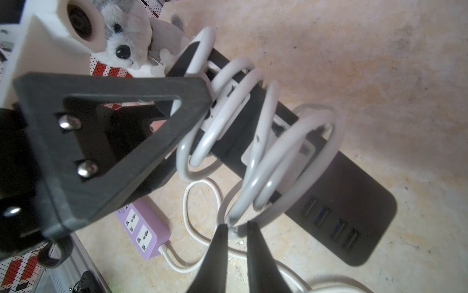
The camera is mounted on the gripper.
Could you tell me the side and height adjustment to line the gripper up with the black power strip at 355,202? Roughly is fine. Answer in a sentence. Before approaching the black power strip at 355,202, the arm must first move 7 centimeters right and 1 centimeter up.
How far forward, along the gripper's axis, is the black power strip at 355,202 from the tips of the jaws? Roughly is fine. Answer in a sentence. The remaining forward travel before the fingers are even with the black power strip at 355,202 is 1 centimeter.
